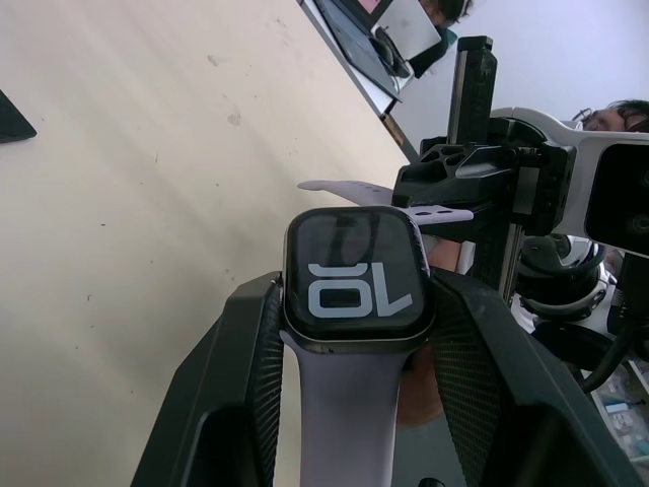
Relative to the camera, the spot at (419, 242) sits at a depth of ten centimetres.
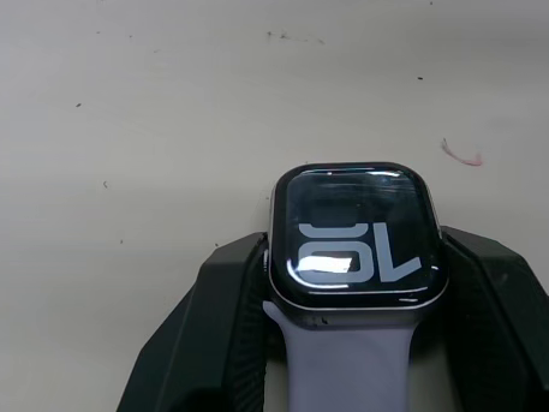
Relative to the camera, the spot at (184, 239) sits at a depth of eleven centimetres.
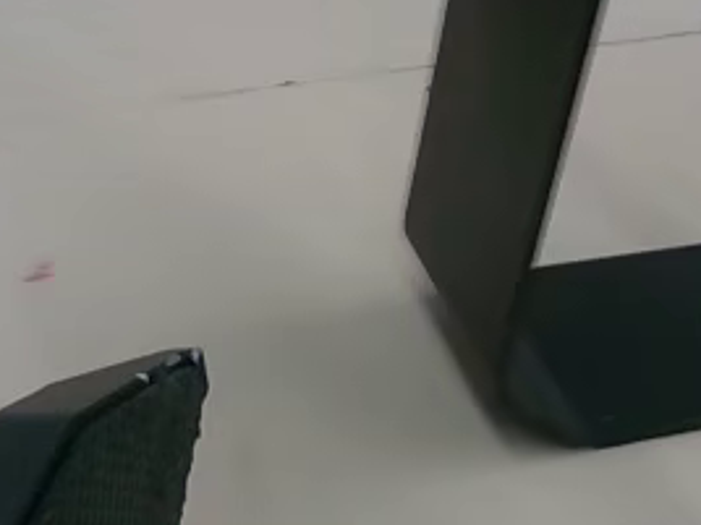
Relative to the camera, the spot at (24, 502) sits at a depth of seven centimetres.
